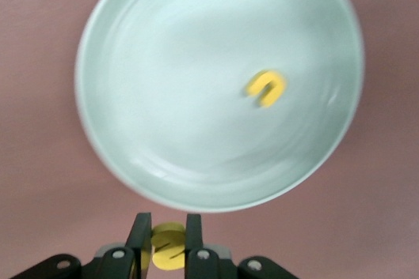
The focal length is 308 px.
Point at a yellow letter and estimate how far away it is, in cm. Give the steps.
Position in the image: (166, 247)
Edge pixels: (168, 222), (168, 270)
Apparent span = 270 − 222 = 48 px
Actual span ≈ 2.5 cm
Depth = focal length × actual span / apparent span = 308 × 2.5 / 48 = 16.0 cm
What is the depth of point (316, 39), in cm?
22.0
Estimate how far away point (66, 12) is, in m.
0.214
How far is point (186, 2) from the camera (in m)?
0.210
